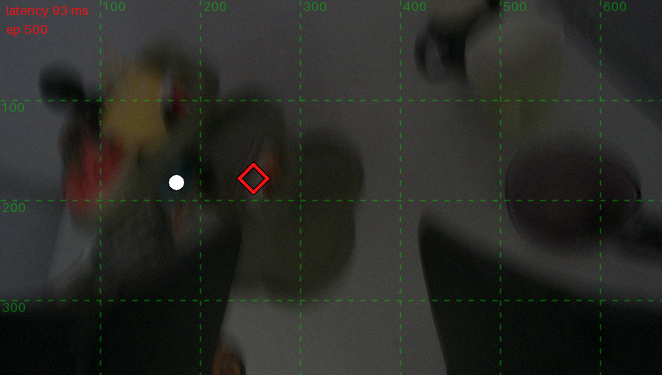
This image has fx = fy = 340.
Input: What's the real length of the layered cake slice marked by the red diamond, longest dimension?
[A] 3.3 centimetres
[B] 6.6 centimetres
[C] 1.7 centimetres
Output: [B]
